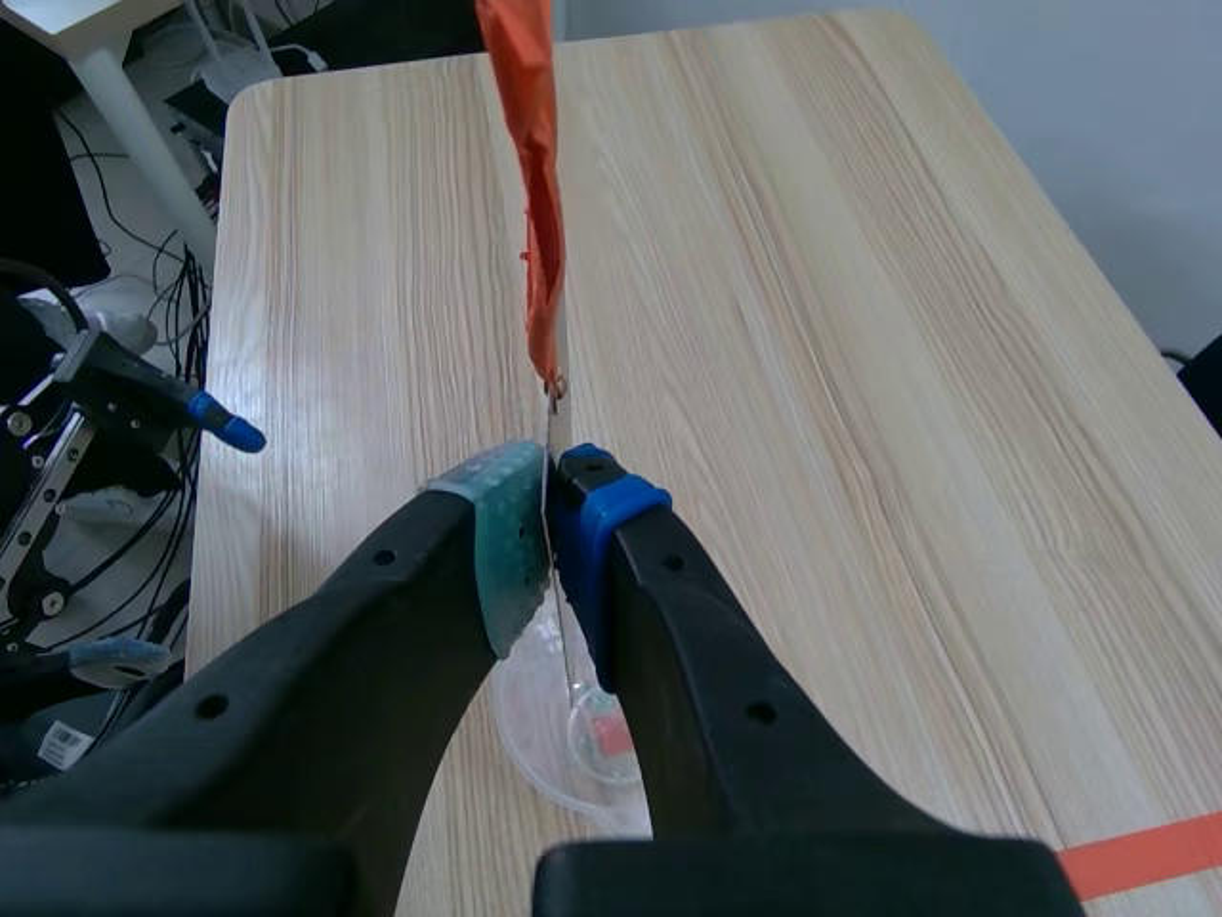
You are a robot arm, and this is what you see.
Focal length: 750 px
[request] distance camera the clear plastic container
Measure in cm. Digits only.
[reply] 36.3
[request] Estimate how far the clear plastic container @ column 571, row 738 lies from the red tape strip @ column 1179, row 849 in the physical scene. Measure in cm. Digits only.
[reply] 28.4
